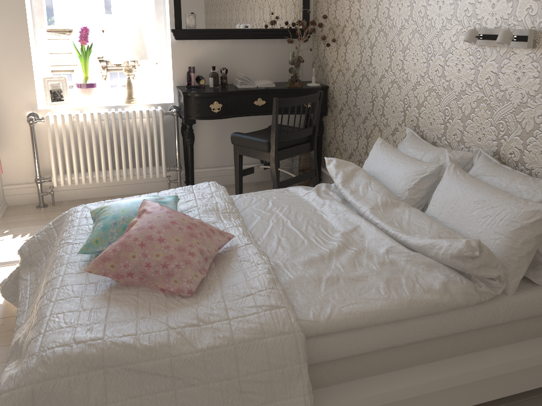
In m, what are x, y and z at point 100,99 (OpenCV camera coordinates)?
(-1.33, -0.80, 3.86)

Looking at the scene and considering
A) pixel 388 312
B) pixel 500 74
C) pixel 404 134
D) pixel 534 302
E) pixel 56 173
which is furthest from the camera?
pixel 56 173

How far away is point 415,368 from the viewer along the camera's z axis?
1579 mm

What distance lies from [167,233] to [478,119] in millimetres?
1467

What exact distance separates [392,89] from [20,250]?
2.09 m

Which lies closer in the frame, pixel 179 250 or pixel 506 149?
pixel 179 250

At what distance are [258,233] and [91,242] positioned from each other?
2.06 ft

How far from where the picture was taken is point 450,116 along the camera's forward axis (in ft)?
7.86

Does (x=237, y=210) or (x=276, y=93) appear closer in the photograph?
(x=237, y=210)

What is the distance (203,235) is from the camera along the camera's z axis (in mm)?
1671

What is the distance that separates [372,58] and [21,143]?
251cm

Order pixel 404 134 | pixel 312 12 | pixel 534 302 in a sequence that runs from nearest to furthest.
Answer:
pixel 534 302, pixel 404 134, pixel 312 12

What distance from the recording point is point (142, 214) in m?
1.73

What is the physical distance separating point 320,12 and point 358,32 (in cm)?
68

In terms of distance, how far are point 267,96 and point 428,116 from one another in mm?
1362

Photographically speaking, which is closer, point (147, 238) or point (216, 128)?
point (147, 238)

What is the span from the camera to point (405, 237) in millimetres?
1825

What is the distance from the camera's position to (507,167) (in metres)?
2.00

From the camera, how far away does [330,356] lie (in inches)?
59.1

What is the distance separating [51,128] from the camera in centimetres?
347

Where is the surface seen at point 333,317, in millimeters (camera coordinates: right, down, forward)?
(179, 325, 1479)

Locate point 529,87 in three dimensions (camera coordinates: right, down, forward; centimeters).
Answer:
(101, -45, 191)

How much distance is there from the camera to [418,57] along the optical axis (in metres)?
2.57
